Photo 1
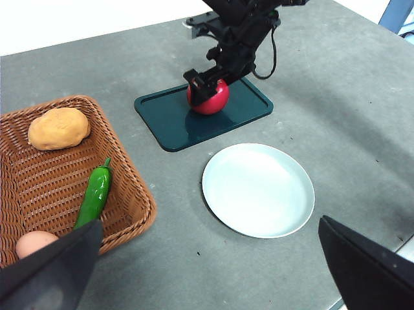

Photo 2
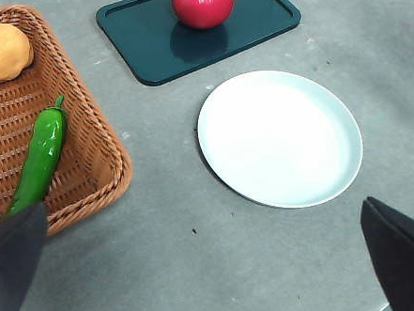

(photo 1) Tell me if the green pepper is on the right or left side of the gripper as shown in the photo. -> left
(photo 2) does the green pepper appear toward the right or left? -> left
